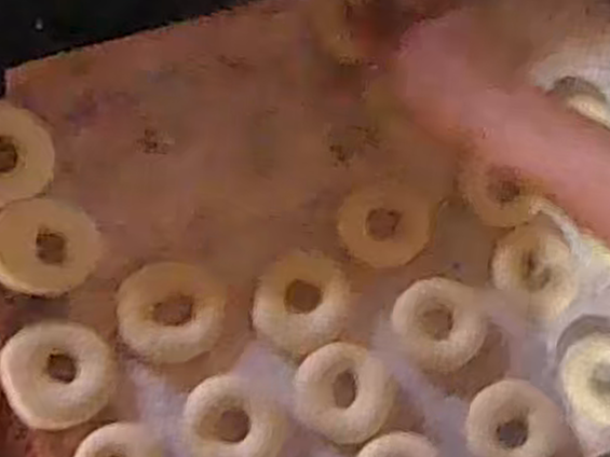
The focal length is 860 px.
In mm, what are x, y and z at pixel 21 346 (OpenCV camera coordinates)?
(-182, 77, 574)

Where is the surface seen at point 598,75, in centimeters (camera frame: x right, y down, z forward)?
(25.6, -13.3, 73.6)

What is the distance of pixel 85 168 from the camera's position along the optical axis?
63.4 centimetres

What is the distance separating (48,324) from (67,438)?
76 mm

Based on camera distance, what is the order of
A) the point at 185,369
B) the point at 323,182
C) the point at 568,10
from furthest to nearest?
the point at 568,10 → the point at 323,182 → the point at 185,369

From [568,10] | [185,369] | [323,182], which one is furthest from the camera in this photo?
[568,10]

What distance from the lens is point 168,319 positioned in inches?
24.04

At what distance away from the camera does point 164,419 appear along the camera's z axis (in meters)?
0.587

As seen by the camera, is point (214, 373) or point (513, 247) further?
point (513, 247)

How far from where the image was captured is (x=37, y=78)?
64.6cm

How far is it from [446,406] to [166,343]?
0.680 feet

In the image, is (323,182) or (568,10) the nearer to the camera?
(323,182)

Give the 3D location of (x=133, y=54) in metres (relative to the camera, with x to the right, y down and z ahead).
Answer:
(-0.124, -0.127, 0.660)

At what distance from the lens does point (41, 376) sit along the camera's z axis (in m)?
0.574

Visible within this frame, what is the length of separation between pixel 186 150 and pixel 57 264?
0.410 feet

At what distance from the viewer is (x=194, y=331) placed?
2.002 feet

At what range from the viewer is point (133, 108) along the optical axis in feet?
2.150

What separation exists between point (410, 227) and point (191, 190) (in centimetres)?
16.6

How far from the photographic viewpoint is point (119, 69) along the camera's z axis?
0.658m

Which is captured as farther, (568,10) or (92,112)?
(568,10)

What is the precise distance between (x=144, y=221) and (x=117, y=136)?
6.7cm

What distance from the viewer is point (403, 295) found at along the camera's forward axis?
0.640 metres

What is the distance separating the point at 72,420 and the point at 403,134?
0.323 metres
